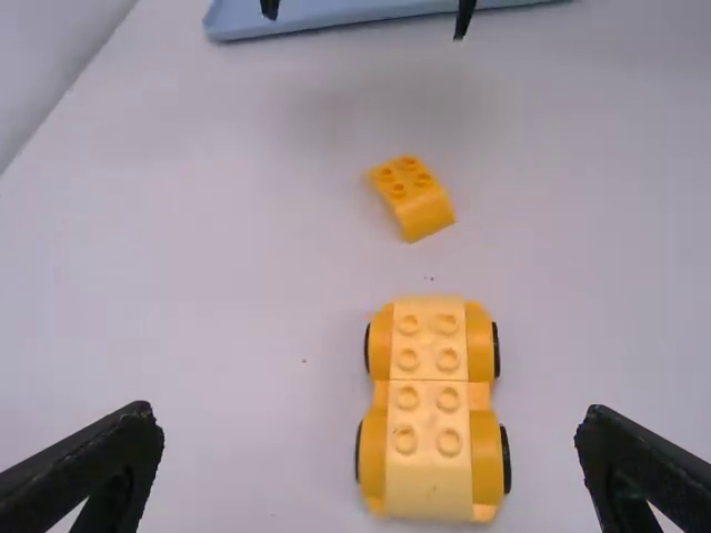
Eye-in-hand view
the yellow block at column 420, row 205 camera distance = 10 inches
